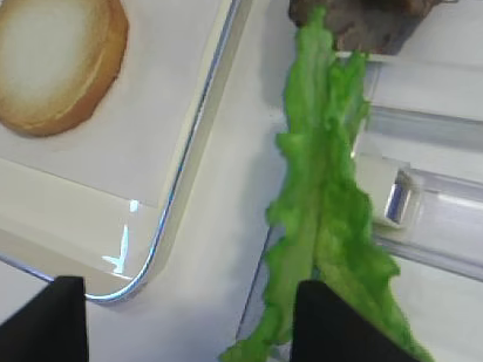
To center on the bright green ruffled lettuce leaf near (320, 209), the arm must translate right.
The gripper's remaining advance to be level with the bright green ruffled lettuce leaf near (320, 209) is 35 mm.
